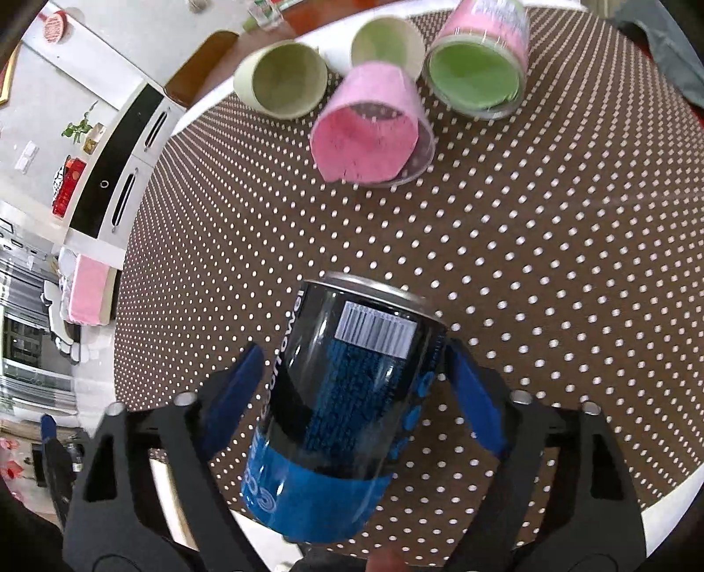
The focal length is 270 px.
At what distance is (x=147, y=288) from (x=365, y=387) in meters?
0.34

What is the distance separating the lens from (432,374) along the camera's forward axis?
9.6 centimetres

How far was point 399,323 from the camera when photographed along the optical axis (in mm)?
85

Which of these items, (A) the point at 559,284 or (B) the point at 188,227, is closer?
(A) the point at 559,284

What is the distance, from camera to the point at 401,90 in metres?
0.12

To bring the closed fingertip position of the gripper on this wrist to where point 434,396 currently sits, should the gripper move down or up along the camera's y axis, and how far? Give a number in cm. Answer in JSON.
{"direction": "down", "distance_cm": 2.7}

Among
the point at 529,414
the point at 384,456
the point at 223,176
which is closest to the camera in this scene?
the point at 529,414

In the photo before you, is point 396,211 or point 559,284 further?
point 396,211

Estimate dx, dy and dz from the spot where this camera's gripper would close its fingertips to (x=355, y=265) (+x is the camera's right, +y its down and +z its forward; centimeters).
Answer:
(0.0, -4.1, 3.7)

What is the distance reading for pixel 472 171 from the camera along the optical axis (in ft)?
0.50

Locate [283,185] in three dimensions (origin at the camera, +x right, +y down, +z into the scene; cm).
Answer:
(-5.9, -7.2, 21.4)

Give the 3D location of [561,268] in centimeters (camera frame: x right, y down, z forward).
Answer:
(11.1, -0.2, 11.5)

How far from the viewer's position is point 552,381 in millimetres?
102

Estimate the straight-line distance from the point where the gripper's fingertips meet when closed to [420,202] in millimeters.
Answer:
95

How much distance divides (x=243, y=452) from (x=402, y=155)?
23.7 centimetres

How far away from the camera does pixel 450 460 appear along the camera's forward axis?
110mm

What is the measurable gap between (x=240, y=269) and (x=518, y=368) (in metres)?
0.21

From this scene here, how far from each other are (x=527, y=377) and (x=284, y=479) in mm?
119

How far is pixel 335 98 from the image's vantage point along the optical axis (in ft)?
0.45

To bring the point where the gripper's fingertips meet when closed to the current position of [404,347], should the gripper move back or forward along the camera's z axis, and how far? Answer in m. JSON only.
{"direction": "back", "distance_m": 0.045}

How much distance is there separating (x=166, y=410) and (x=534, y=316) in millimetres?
161

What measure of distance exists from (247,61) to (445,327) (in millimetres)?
298

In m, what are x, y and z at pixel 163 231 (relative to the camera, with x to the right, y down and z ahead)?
(-0.251, -0.055, 0.294)

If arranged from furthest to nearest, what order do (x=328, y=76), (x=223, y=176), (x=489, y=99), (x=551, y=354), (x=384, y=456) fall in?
1. (x=223, y=176)
2. (x=328, y=76)
3. (x=489, y=99)
4. (x=551, y=354)
5. (x=384, y=456)

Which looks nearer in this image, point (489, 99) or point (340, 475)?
point (340, 475)

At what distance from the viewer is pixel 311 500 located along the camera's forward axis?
7.3 centimetres

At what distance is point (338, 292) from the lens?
8.9 centimetres
